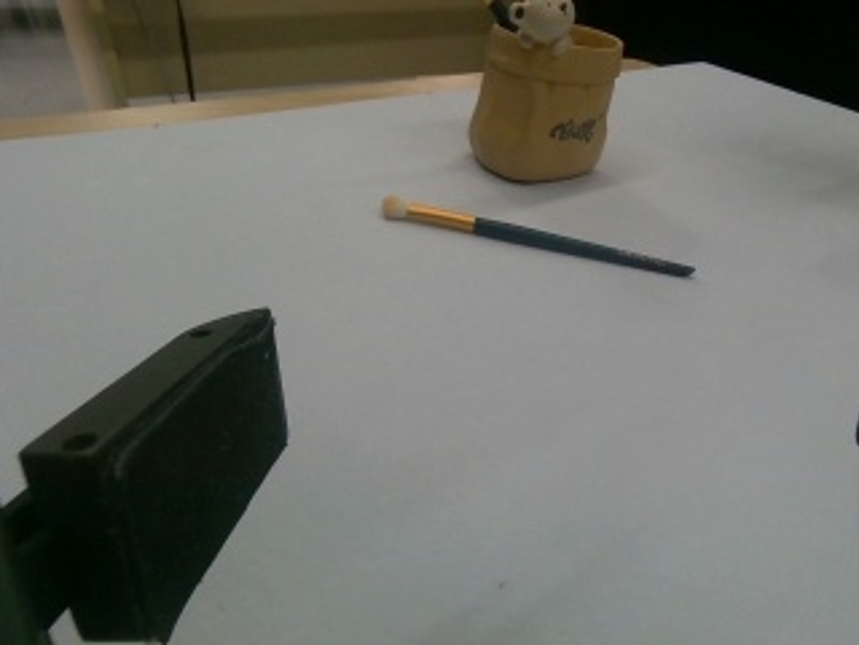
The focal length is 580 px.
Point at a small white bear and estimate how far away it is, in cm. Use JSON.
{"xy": [540, 33], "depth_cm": 29.5}
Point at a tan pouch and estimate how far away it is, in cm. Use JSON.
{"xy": [540, 127], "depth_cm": 32.5}
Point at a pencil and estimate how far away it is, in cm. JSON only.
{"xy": [401, 208], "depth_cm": 29.0}
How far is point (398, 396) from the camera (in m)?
0.197
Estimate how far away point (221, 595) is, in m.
0.139
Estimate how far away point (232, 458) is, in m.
0.076
